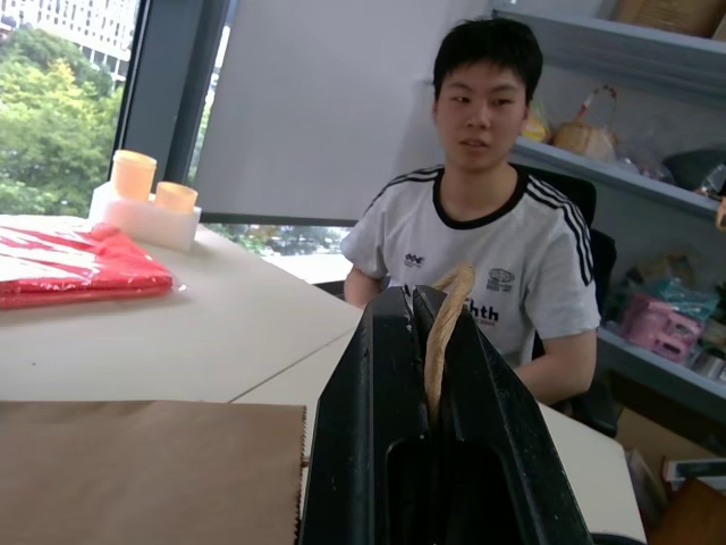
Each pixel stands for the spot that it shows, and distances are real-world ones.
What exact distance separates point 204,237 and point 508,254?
1.823 ft

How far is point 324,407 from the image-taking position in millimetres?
63

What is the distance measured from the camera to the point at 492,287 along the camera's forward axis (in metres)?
0.813

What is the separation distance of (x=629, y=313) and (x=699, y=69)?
63.3cm

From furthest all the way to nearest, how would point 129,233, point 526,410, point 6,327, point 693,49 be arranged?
point 693,49 → point 129,233 → point 6,327 → point 526,410

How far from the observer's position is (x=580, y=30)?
106.8 centimetres

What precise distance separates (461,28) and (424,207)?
1.045ft

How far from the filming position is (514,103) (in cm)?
71.7

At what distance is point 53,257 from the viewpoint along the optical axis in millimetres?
483

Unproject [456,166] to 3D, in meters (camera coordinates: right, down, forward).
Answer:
(0.165, -0.190, 0.800)

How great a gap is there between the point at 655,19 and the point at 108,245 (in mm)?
1268

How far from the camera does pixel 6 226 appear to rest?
510 mm

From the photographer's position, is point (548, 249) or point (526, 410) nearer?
point (526, 410)

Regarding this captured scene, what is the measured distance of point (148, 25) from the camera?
3.109 ft

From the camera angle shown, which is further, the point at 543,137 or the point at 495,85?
the point at 543,137

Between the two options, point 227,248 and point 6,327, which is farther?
point 227,248

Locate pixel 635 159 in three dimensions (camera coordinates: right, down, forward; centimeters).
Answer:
(70.4, -29.2, 114.4)

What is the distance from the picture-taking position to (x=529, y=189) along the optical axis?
2.660 ft

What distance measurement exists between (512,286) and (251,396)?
54.3cm

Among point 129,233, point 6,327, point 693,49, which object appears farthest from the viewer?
point 693,49

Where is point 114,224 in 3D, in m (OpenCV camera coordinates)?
(-0.370, -0.071, 0.652)

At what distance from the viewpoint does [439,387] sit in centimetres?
6.3

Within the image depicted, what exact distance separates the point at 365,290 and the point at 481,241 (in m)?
0.330
